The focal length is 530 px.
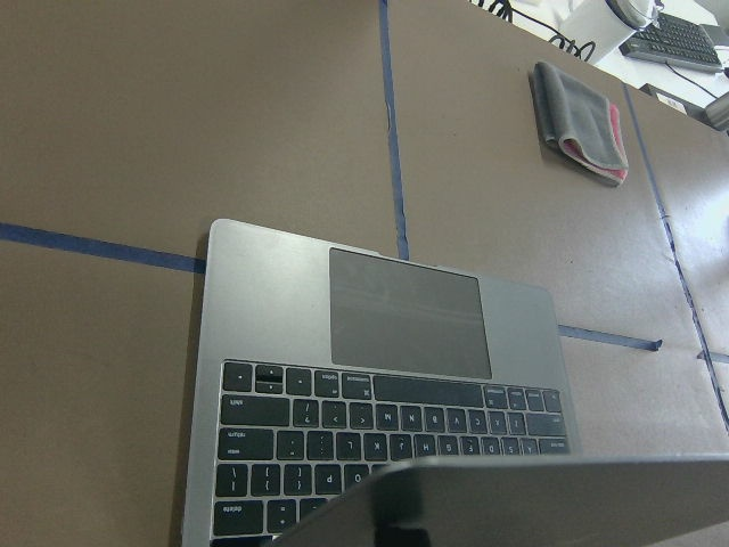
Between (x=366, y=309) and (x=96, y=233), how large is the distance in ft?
0.587

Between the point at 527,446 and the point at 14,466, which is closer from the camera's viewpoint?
the point at 14,466

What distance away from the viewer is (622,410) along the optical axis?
0.485 metres

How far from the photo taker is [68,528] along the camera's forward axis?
0.824ft

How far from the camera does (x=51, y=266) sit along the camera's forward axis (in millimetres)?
292

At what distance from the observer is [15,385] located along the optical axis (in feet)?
0.862

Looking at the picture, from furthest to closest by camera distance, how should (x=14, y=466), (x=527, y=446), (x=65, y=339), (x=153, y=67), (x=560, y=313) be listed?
1. (x=560, y=313)
2. (x=527, y=446)
3. (x=153, y=67)
4. (x=65, y=339)
5. (x=14, y=466)

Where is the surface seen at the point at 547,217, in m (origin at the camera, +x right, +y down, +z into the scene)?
(0.186, -0.061, 0.542)

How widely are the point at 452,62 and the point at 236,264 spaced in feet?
1.185

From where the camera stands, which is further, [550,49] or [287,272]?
[550,49]

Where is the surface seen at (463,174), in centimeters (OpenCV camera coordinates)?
(9.2, -9.6, 50.0)

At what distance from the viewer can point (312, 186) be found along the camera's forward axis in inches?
15.95

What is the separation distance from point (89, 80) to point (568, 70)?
0.584 meters

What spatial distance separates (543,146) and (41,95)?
479 mm

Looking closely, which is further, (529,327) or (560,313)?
(560,313)

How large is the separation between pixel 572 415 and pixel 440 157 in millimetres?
253

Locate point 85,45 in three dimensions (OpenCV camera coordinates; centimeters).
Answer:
(-18.8, -15.6, 35.5)

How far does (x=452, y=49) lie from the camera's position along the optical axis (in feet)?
1.882

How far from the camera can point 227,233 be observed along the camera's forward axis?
0.346 metres

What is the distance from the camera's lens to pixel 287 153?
15.96 inches

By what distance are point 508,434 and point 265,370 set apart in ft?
0.636

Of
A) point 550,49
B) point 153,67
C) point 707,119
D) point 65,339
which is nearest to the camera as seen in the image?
point 65,339

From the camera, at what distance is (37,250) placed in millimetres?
291
